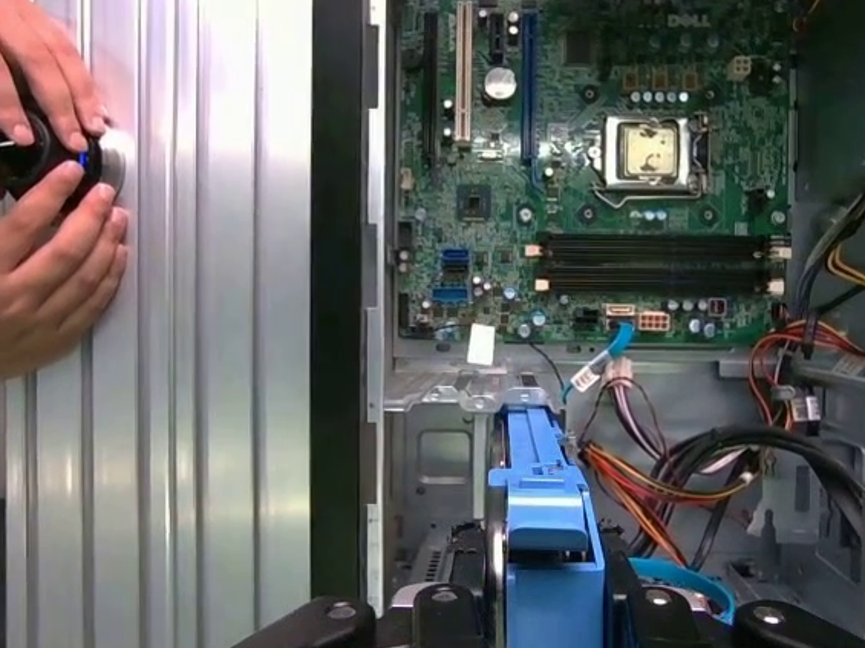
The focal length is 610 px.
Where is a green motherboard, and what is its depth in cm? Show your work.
Position in the image: (587, 132)
Edge pixels: (400, 149), (787, 153)
Span in the image = √((787 − 400)² + (153 − 149)²) = 387 px
Physical span ≈ 24.5 cm
Depth = focal length × physical span ÷ span in the image = 610 × 24.5 ÷ 387 = 38.6 cm
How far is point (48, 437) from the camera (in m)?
0.408
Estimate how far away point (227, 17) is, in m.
0.401
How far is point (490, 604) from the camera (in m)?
0.125
